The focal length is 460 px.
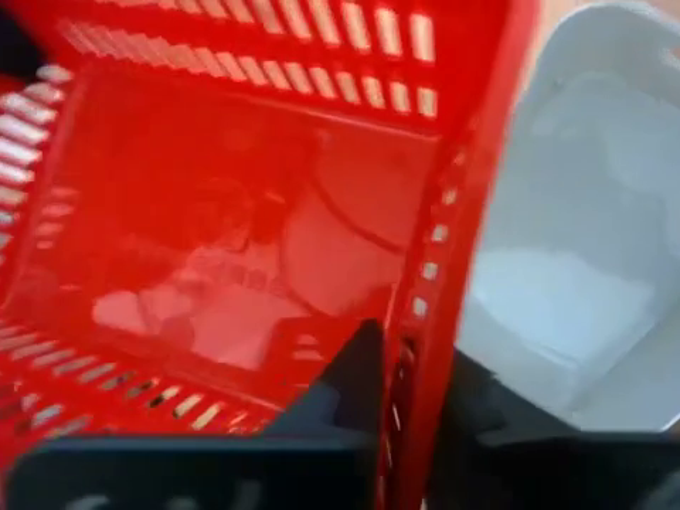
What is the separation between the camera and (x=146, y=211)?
0.638 feet

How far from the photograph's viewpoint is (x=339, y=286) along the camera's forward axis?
0.573 feet

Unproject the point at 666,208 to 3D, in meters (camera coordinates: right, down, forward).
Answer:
(0.178, -0.025, 0.244)

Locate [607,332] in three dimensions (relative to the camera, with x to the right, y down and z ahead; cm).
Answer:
(15.8, 4.6, 26.5)

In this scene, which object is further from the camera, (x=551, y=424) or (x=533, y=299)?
(x=533, y=299)

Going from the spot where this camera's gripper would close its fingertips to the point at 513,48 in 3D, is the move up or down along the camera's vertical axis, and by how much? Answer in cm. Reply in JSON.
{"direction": "up", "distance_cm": 5.3}

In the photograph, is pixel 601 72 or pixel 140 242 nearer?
pixel 140 242

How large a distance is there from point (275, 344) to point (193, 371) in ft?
0.123

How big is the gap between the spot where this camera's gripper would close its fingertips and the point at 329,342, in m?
0.070

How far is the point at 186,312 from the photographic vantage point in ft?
0.621

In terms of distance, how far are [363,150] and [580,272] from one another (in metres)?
0.170

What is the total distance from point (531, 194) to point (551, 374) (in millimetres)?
113

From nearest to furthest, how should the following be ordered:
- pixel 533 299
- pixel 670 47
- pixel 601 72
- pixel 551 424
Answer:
pixel 551 424
pixel 670 47
pixel 601 72
pixel 533 299

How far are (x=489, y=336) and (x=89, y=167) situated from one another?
0.244m

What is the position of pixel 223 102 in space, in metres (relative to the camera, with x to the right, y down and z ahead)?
(-0.047, -0.062, 0.187)

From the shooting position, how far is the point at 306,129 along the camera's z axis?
17.9cm

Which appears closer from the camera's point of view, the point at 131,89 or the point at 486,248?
the point at 131,89

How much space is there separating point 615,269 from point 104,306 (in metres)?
0.267

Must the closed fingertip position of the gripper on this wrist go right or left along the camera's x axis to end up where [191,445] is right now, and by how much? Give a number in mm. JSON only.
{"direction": "left", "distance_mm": 25}

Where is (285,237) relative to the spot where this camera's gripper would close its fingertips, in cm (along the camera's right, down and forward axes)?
(-3.5, -2.6, 7.2)

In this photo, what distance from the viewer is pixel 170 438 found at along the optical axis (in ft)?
0.116

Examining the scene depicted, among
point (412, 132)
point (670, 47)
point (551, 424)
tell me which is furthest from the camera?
point (670, 47)

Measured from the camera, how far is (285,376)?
0.179 m

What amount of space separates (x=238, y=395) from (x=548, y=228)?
0.659 feet

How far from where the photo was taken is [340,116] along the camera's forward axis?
0.578 ft

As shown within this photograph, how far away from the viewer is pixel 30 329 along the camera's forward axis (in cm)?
20.4

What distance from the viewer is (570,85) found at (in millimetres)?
256
